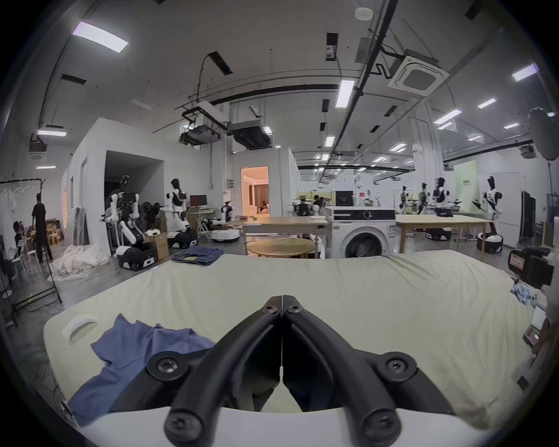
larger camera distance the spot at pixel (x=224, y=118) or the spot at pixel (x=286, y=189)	The spot at pixel (x=286, y=189)
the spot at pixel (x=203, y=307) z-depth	0.5 m
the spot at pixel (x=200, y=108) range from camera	3.4 m
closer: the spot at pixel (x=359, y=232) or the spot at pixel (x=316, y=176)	The spot at pixel (x=359, y=232)
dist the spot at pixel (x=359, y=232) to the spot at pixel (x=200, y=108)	4.7 m
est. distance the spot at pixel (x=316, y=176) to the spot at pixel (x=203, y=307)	8.5 m
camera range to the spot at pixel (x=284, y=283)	0.7 m
